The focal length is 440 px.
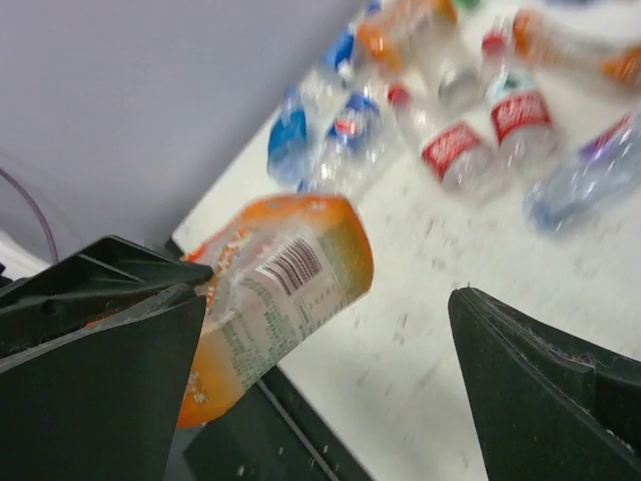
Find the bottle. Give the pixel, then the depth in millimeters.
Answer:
(277, 291), 204 millimeters

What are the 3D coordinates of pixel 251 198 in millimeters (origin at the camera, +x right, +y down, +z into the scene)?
(-116, -71, 747)

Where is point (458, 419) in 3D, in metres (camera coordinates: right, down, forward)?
(0.138, 0.178, 0.428)

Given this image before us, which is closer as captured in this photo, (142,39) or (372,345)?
(372,345)

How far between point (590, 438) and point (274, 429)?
1.654 ft

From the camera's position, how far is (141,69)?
691 millimetres

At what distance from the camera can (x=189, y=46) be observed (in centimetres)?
71.8

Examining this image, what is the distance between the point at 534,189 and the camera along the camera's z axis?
1.626 ft

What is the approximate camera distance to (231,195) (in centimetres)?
78.0

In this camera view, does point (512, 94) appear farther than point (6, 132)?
No

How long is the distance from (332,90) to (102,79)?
14.08 inches

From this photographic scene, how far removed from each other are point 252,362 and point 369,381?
0.330m

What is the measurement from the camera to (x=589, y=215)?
452mm

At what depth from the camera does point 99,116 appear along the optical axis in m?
0.684

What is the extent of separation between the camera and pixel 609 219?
1.440ft

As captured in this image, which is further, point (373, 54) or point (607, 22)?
point (373, 54)

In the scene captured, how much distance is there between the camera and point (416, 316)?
0.500 metres

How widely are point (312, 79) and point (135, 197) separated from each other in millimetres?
376
